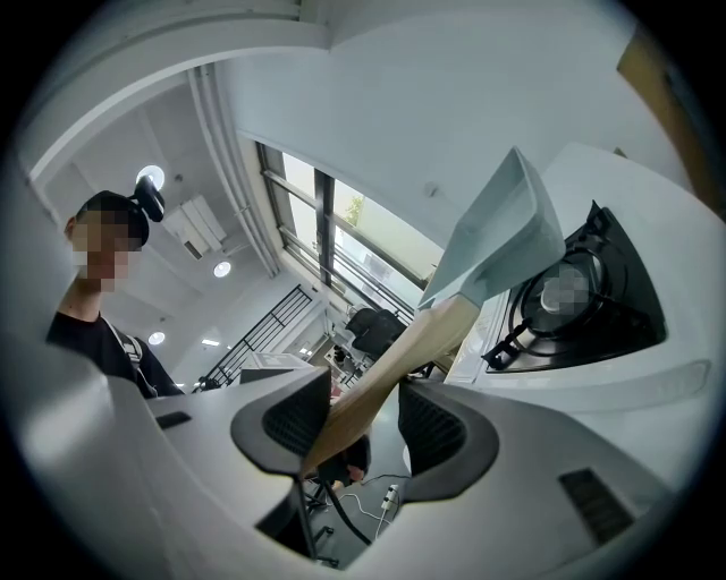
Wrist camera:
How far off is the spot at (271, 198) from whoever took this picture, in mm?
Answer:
It's 3643 mm away.
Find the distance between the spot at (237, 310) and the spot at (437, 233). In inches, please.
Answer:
Estimated: 258.2 in.
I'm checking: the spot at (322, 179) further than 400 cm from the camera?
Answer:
Nope
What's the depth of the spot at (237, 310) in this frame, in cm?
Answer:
Roughly 525.7 cm.
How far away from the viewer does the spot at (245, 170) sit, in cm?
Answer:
The spot at (245, 170) sits about 268.8 cm away.
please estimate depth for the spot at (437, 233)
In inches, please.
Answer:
53.6 in.
